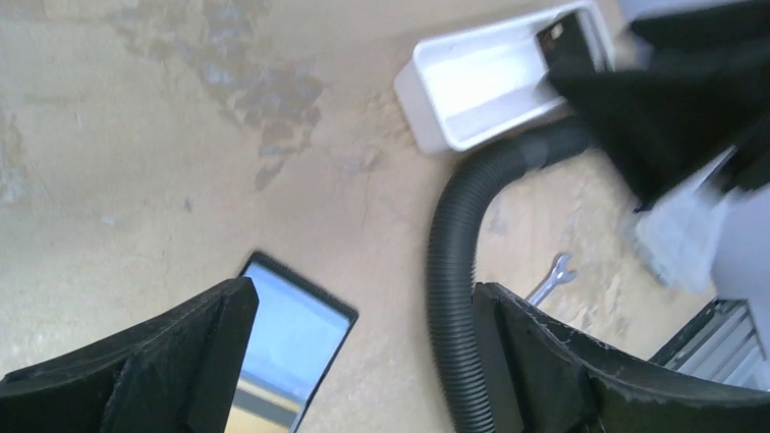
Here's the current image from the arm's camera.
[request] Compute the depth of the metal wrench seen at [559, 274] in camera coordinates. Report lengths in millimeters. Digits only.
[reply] 503
